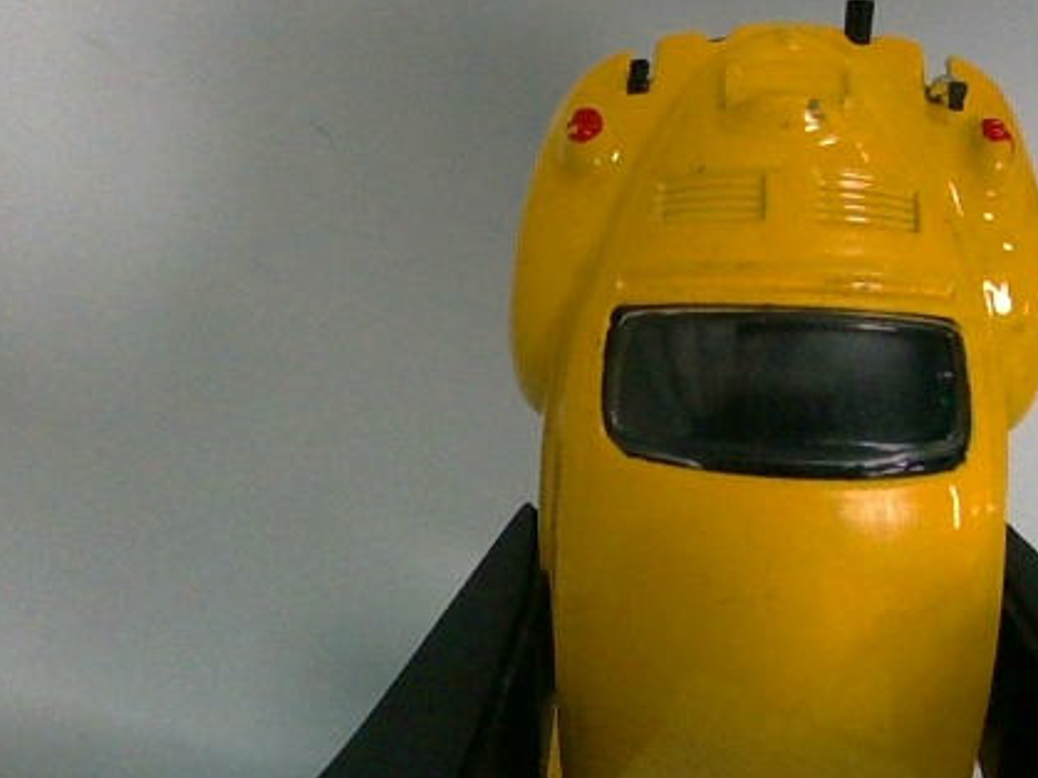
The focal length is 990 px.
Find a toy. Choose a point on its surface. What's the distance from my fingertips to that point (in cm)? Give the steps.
Where the fingertips would meet: at (732, 515), depth ≈ 10.2 cm
Toy: at (786, 278), depth ≈ 7.4 cm
Forward = object depth − fingertip depth = 7.4 − 10.2 = -2.8 cm
Right of the fingertips ≈ 0.2 cm
Down from the fingertips ≈ -2.3 cm
Straight-line distance = √(forward² + right² + down²) = √((-2.8)² + 0.2² + (-2.3)²) = 3.6 cm
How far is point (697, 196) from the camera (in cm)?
7.8
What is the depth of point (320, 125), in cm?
18.8
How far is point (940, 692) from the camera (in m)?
0.07
